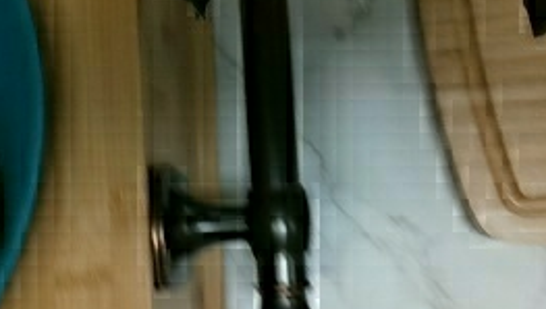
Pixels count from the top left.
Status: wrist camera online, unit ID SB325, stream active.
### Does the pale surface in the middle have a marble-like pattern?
Yes, it has grey veins like marble.

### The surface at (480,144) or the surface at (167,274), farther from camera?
surface at (480,144)

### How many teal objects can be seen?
Just one

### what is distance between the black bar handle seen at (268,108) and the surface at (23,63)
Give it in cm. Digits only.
10

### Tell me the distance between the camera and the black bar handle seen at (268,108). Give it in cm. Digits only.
27

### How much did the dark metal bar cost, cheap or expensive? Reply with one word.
Unknown

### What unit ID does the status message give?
SB325

